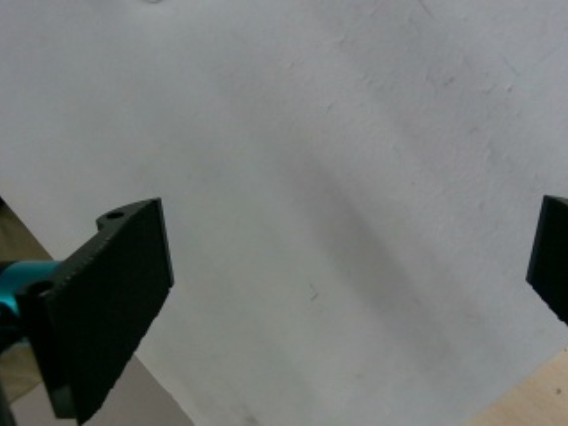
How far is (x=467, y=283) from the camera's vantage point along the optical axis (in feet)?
0.630

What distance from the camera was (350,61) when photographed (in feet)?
0.636

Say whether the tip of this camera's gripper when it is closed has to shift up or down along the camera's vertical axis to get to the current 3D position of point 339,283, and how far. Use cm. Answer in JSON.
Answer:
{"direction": "down", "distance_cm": 3.0}

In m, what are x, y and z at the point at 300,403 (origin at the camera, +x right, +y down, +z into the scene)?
(0.009, 0.103, 0.207)

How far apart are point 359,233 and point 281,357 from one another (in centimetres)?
7.9

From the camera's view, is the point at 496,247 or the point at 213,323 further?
the point at 213,323

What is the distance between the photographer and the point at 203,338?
21.2 centimetres

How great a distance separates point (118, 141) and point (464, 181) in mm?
183

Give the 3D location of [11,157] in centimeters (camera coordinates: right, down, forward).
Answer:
(-14.9, -3.1, 22.1)

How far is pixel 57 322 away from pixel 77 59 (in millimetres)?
197

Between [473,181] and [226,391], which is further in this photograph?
[226,391]

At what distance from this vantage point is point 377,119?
0.636ft

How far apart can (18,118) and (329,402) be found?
229 millimetres

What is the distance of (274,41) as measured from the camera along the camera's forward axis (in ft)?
0.651

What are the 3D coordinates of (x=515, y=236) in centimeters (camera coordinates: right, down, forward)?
(11.8, 1.2, 18.8)

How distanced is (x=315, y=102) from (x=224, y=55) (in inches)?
2.09

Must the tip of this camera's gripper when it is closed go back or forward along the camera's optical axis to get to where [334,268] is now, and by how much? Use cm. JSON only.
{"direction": "forward", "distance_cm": 8.9}

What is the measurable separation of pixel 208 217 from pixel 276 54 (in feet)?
0.302

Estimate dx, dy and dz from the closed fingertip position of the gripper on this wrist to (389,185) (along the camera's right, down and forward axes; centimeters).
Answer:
(3.8, -2.1, 8.3)

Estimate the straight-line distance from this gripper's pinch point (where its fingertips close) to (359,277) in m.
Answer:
0.095

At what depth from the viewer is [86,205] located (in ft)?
0.712

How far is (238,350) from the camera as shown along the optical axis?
0.689 ft

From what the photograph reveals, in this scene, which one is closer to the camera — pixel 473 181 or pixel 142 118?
pixel 473 181

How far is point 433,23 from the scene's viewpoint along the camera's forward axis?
0.187m

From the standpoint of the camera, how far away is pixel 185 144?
20.8cm
